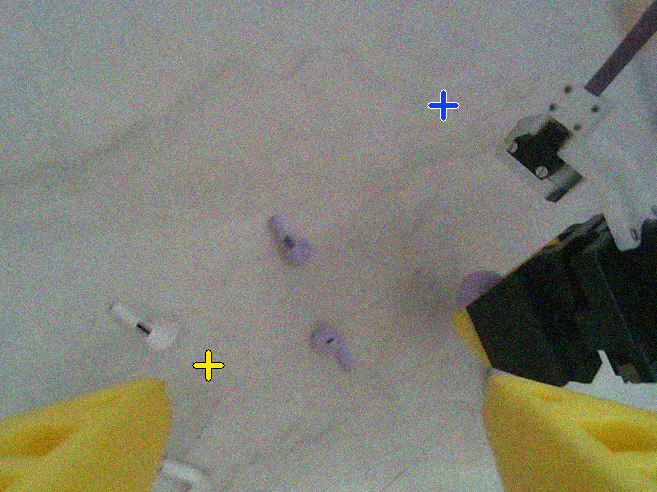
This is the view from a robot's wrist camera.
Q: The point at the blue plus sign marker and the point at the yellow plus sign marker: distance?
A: about 0.283 meters
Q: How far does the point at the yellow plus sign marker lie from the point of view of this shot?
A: about 0.208 meters
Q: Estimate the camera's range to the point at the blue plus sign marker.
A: about 0.347 meters
